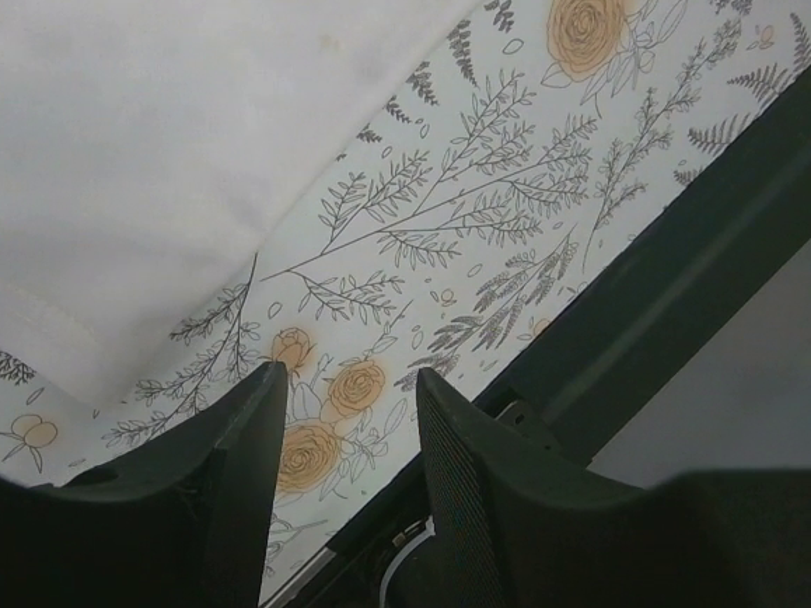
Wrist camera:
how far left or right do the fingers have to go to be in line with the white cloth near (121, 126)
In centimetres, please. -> 6.7 cm to the left.
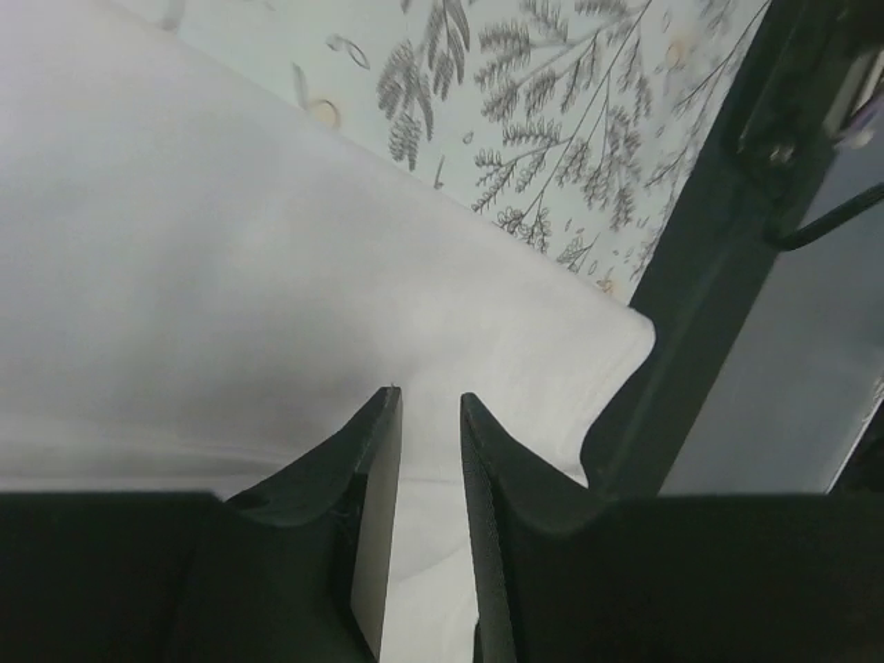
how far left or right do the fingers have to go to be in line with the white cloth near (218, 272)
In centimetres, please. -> 5.4 cm to the left.
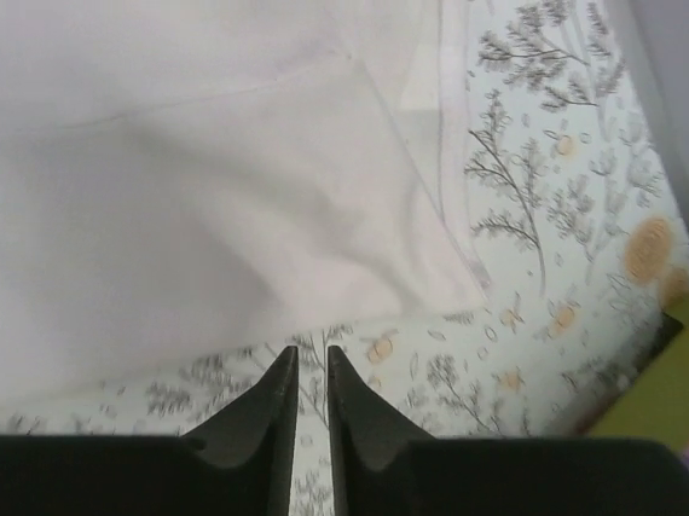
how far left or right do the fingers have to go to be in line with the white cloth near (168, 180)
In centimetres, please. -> 5.2 cm to the left.
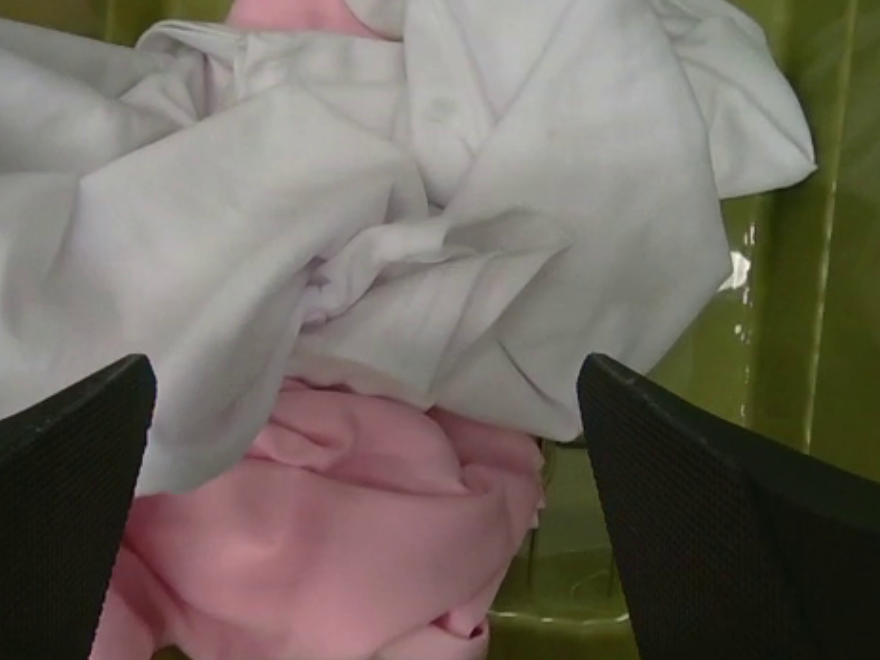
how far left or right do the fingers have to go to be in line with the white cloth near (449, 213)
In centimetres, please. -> 2.4 cm to the right.
